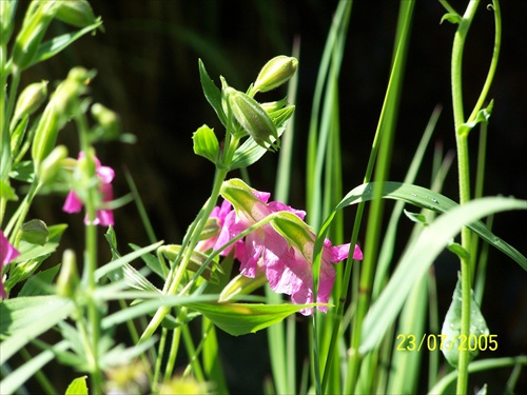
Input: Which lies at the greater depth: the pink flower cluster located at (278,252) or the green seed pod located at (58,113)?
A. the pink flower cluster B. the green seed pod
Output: A
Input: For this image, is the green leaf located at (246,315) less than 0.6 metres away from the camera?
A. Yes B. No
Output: A
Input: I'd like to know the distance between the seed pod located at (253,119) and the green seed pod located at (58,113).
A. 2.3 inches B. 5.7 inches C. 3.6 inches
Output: A
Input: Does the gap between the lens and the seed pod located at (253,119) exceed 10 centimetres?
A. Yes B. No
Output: A
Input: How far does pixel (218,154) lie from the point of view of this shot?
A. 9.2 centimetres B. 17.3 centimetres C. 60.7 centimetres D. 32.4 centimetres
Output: D
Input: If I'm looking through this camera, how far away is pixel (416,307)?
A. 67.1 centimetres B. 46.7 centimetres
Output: B
